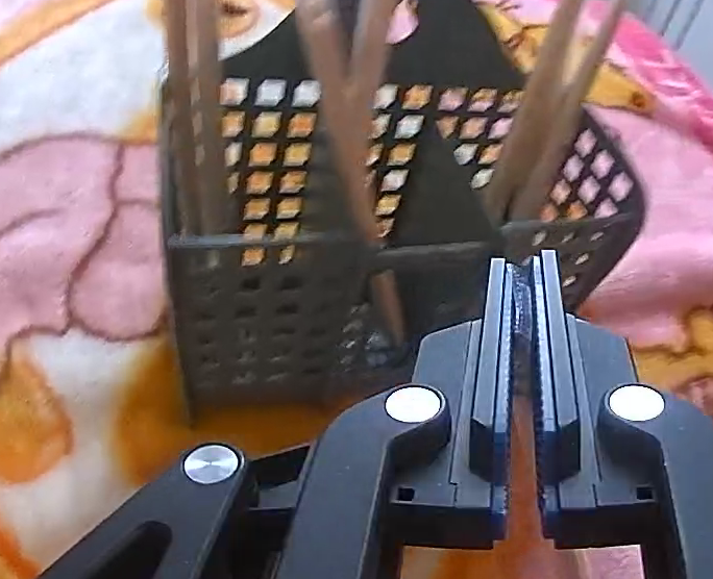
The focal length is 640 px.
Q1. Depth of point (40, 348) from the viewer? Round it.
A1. Roughly 26 cm.

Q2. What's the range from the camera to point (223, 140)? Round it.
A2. Roughly 23 cm.

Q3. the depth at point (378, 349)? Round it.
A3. Roughly 27 cm.

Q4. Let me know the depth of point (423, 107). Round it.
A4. Roughly 25 cm.

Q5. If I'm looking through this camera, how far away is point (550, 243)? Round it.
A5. Roughly 23 cm.

